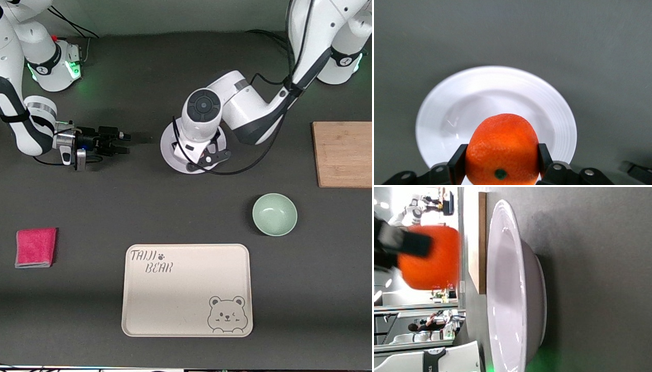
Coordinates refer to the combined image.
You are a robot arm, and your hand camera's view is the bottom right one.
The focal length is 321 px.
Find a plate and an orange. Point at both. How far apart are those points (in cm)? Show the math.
Plate: at (508, 304), depth: about 41.0 cm
Orange: at (433, 256), depth: about 34.0 cm
Gap across the image: about 9.0 cm
Depth gap = 41.0 - 34.0 = 7.0 cm
Total distance = sqrt(gap across the image^2 + depth gap^2) = sqrt(9.0^2 + 7.0^2) = 11.4 cm
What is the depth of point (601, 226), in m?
0.205
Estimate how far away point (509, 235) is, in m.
0.359
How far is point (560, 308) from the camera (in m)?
0.276
